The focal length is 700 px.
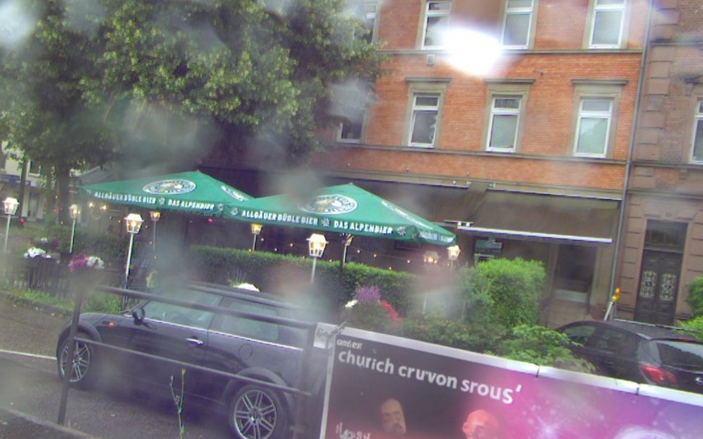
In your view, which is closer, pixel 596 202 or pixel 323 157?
pixel 596 202

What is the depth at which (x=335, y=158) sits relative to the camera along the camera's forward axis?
2736 cm

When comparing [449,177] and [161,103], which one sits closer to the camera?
[161,103]

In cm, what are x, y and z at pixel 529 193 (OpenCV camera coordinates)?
(587, -80, 2476)

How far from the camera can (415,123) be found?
87.7ft

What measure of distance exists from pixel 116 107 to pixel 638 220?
16.4 m

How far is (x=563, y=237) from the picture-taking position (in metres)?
21.3

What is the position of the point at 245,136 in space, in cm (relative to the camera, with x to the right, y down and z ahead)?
(-327, -244, 2117)

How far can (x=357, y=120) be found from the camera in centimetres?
2749

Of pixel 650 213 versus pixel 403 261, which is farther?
pixel 403 261

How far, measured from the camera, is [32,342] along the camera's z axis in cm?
1022

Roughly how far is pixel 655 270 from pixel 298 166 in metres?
11.6

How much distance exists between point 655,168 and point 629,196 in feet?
3.60

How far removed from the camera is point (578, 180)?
2439 centimetres

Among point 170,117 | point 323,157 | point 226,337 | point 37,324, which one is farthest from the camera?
point 323,157

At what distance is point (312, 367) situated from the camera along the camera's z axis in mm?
6750

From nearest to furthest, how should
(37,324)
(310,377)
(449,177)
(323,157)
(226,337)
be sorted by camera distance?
(310,377)
(226,337)
(37,324)
(449,177)
(323,157)

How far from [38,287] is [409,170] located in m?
14.2

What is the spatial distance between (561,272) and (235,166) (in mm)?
13063

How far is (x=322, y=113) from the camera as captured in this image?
78.8 feet

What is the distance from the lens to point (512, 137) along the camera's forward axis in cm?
2548

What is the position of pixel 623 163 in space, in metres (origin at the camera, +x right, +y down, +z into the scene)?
(8.48, -1.66, 23.89)

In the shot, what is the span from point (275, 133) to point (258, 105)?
282 centimetres
